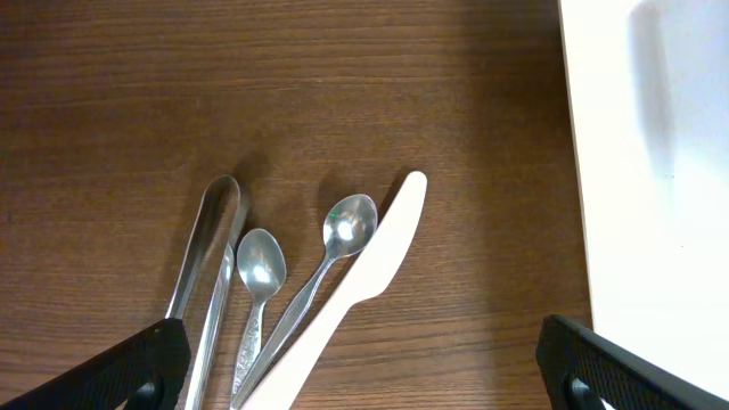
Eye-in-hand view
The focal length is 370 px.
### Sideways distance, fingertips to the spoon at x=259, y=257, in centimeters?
5.5 cm to the left, roughly.

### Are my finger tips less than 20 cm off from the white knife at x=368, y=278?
Yes

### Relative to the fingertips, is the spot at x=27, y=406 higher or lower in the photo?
In the photo, the spot at x=27, y=406 appears lower than the fingertips.

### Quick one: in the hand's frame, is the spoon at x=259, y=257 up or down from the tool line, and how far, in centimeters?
You'd move 3.8 cm down.

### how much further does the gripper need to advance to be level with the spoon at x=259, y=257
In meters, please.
0.092 m.

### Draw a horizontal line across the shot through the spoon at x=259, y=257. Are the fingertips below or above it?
In the shot, the fingertips are below the spoon at x=259, y=257.

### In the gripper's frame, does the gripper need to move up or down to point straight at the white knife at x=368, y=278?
Go down.

